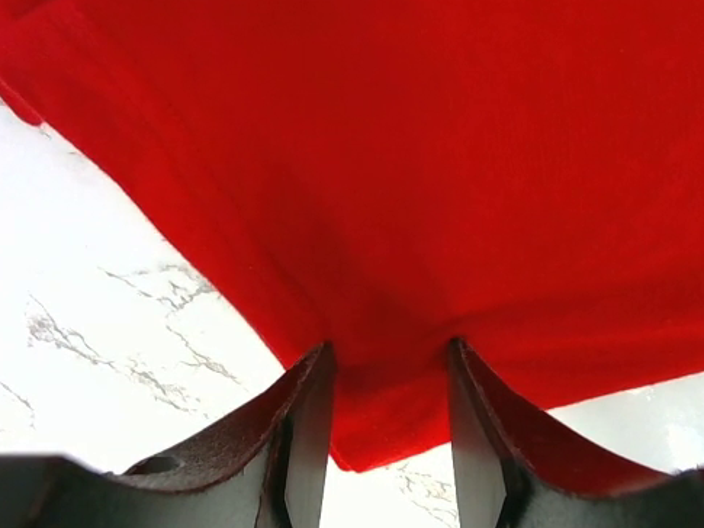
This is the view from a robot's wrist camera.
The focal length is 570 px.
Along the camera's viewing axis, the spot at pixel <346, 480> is 19 cm out.
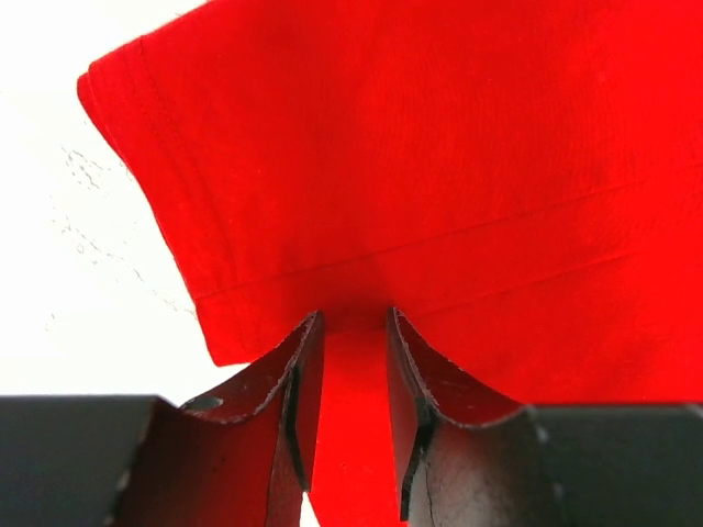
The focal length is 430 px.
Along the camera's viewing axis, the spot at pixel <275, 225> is 14 cm out.
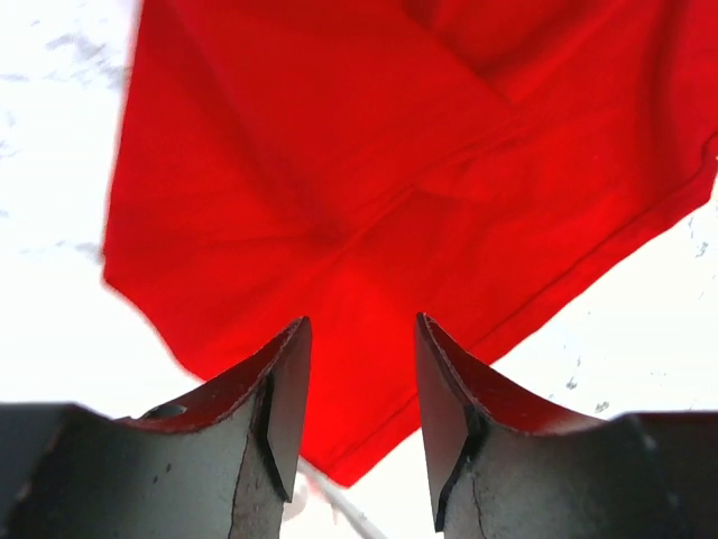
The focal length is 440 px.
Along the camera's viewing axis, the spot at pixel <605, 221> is 21 cm out.
